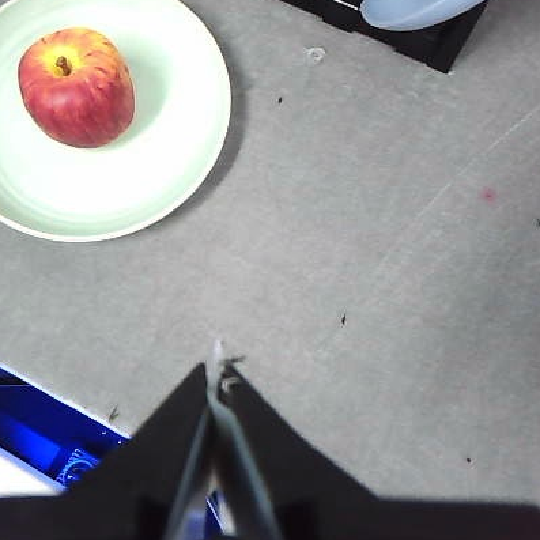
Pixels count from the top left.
If I'm setting the plate at x=56, y=191 down, will it need more room than the apple?
yes
Which should you avoid if you want the smaller object, the plate at x=56, y=191 or the apple?
the plate
To drag the apple toward the centre of the photo, which way should it be pulled, left or right?
right
